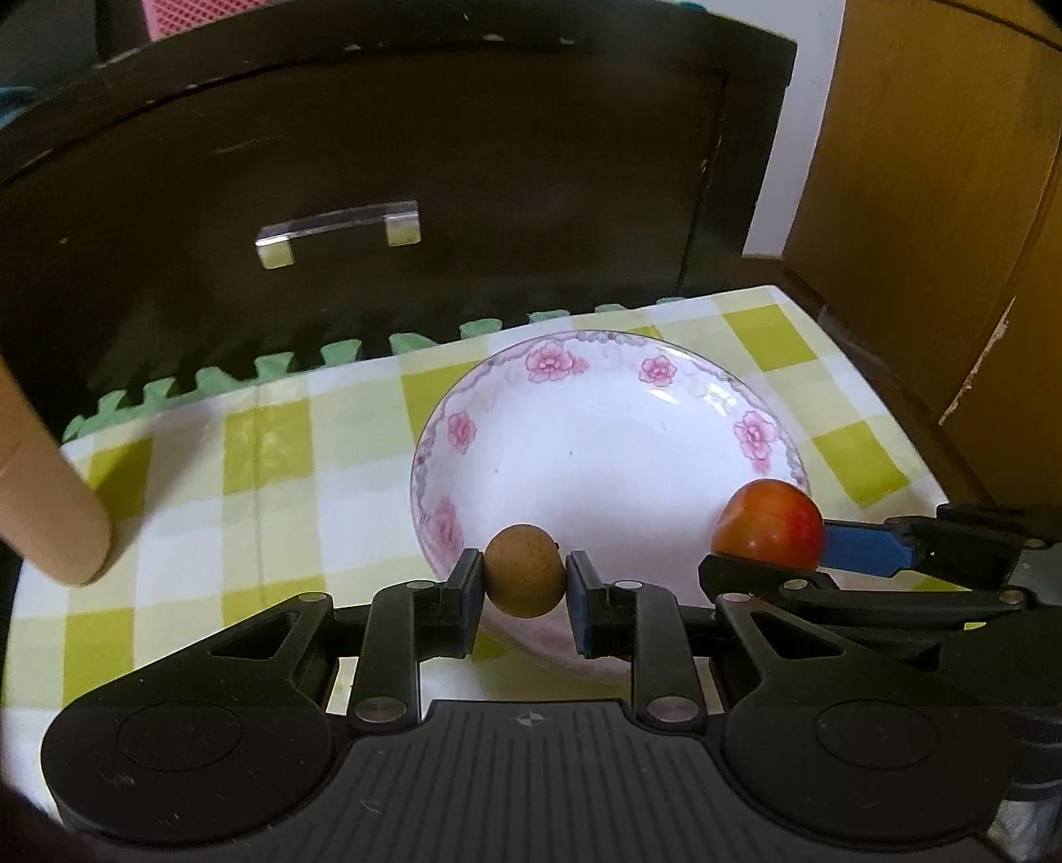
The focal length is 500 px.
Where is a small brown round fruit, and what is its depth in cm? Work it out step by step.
Position in the image: (525, 579)
Endpoints: (524, 524), (526, 617)
Size in pixels = √((526 − 524)² + (617 − 524)²) = 93 px
Physical size ≈ 2.8 cm
Depth = focal length × physical size ÷ size in pixels = 500 × 2.8 ÷ 93 = 15.1 cm
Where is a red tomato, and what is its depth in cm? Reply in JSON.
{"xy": [768, 522], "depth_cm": 15.5}
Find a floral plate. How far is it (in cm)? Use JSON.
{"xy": [614, 441], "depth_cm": 25.5}
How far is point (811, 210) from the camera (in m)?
0.715
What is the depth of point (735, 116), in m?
0.240
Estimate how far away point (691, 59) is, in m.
0.208
